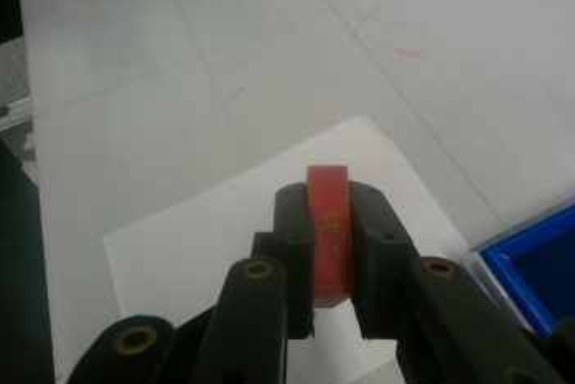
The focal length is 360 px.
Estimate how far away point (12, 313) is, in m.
0.160
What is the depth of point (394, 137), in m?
0.184
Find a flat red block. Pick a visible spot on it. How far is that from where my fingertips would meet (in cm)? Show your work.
Where the fingertips would meet: pixel (322, 213), depth ≈ 11.2 cm
Flat red block: pixel (328, 234), depth ≈ 9.1 cm
Ahead = object depth - fingertip depth = 9.1 - 11.2 = -2.1 cm
Right of the fingertips ≈ 0.0 cm
Down from the fingertips ≈ 0.4 cm
Distance = √(ahead² + right² + down²) = √((-2.1)² + 0.0² + 0.4²) = 2.1 cm
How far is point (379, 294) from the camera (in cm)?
7.6
